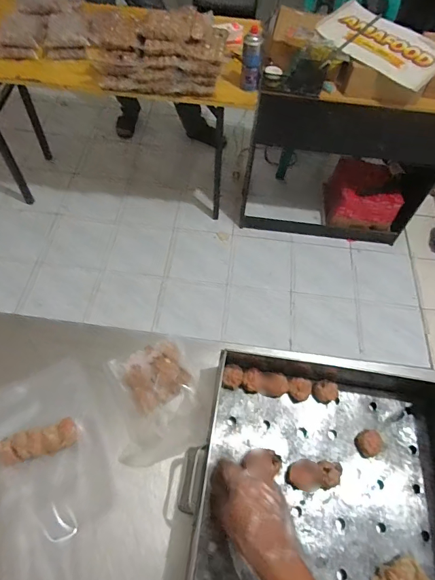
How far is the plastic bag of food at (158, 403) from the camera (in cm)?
69.4
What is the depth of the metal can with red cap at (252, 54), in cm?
129.5
